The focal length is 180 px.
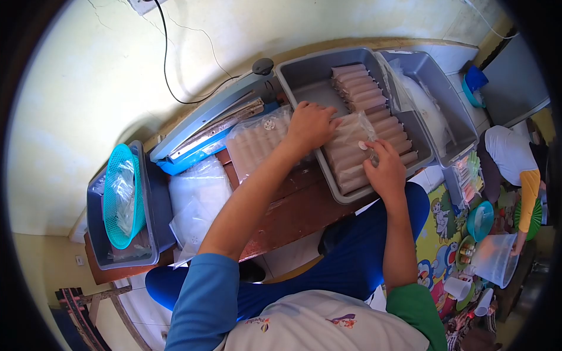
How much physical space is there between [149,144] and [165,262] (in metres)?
0.410

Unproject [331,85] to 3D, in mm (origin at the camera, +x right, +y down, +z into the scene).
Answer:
(158, -283, 504)

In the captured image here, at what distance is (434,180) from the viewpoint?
71.0 centimetres

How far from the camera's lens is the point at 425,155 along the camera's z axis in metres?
0.367

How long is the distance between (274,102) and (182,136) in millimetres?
250

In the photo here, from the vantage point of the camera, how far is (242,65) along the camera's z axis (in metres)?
0.451

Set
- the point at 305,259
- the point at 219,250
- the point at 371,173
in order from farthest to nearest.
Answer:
the point at 305,259, the point at 371,173, the point at 219,250

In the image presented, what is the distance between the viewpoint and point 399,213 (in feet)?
0.962

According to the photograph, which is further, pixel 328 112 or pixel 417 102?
pixel 417 102

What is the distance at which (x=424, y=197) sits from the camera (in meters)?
0.353

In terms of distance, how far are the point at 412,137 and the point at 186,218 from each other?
69.9cm

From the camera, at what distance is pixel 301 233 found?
1.519ft

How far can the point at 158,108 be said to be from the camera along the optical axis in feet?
1.408

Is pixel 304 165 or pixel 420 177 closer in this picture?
pixel 304 165

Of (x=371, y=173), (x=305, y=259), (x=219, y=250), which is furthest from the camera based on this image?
(x=305, y=259)

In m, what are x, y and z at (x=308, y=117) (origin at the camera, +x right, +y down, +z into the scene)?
(0.054, -0.117, 0.346)

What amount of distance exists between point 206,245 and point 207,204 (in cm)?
24.5

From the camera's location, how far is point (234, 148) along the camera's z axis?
0.422 metres

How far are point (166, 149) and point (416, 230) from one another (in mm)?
693

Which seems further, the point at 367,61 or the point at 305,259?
the point at 305,259

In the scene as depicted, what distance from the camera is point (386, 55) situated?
0.382 meters

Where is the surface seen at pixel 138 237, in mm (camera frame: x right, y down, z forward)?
(-488, 206, 449)

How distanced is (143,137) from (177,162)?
0.826ft
